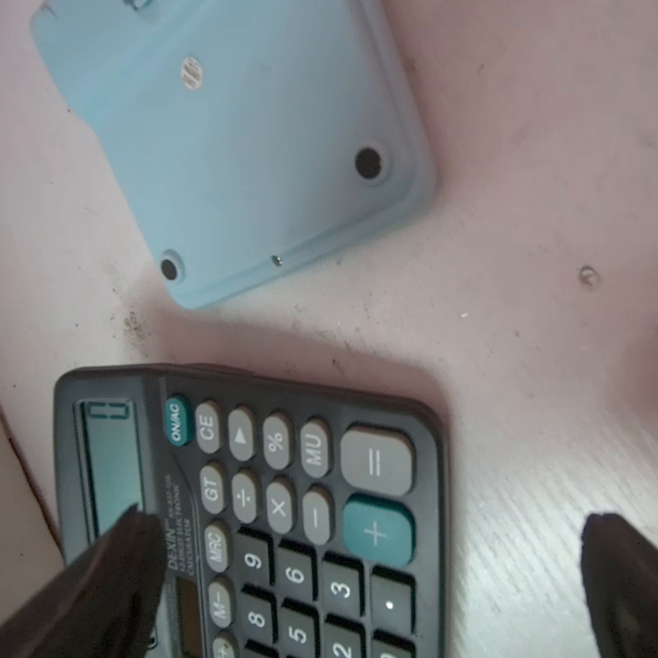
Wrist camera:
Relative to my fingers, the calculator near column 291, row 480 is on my left.
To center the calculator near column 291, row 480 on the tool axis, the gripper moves 1.2 inches left and 1.6 inches down.
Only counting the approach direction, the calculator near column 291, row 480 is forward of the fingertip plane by 1.9 inches.
